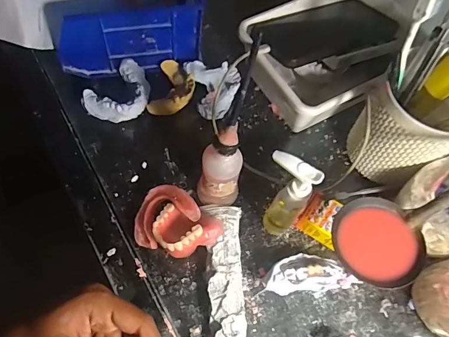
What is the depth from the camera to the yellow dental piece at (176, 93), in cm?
44.6
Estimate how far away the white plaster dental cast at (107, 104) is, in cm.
44.4
